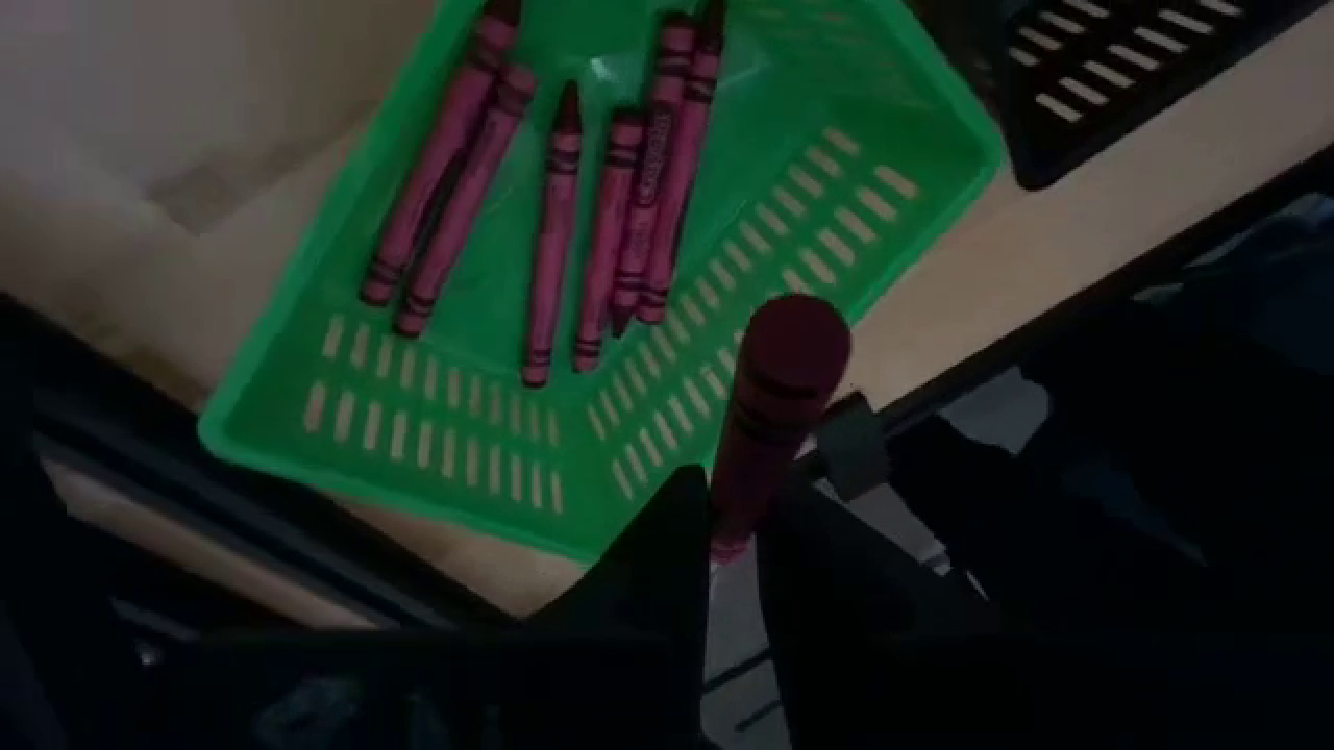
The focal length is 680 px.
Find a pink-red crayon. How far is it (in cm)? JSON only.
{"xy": [515, 86], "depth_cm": 15.7}
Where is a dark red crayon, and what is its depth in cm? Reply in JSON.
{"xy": [567, 132], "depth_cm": 16.8}
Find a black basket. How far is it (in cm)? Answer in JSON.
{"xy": [1076, 65], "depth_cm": 17.1}
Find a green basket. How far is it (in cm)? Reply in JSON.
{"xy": [855, 144], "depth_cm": 18.0}
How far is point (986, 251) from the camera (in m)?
0.245
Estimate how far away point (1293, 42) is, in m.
0.225
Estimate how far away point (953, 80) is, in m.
0.135
